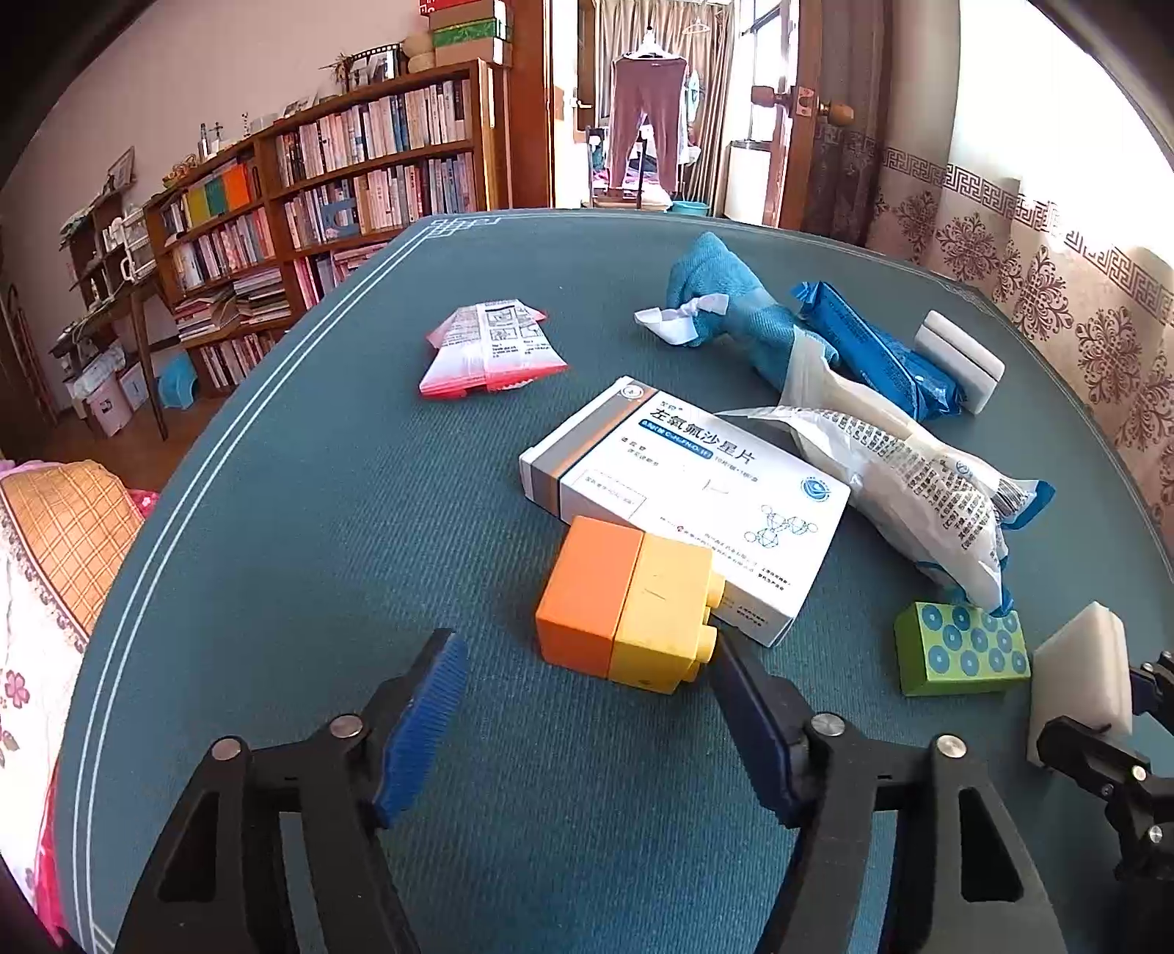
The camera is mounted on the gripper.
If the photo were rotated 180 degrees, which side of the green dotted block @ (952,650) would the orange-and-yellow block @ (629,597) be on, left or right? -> right
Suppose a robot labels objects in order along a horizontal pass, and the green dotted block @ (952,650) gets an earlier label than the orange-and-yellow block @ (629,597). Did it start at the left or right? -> right
